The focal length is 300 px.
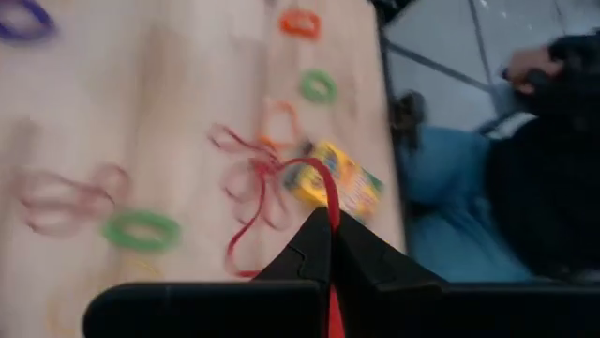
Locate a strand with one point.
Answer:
(330, 314)

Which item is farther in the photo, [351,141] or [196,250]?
[351,141]

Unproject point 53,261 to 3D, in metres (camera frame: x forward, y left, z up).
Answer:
(0.240, 0.199, -0.072)

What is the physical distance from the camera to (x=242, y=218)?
319 mm

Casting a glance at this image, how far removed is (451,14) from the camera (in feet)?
7.552

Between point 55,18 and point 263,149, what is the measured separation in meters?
0.240

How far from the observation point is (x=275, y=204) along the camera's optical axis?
33.9 cm

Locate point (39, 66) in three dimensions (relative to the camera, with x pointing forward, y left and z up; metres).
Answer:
(0.276, 0.241, 0.097)

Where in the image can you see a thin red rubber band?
[333,202]

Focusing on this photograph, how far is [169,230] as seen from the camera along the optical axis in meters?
0.280

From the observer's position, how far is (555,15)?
3.337 m

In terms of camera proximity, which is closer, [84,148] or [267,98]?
[84,148]

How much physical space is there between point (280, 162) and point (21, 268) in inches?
9.61

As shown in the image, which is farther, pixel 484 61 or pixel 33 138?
pixel 484 61

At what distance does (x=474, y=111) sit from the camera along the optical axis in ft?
6.558

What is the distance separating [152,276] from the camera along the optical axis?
0.879ft

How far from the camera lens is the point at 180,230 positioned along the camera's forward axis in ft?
0.947

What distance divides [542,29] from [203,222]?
4039 mm

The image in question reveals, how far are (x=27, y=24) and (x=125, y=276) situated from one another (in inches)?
9.86
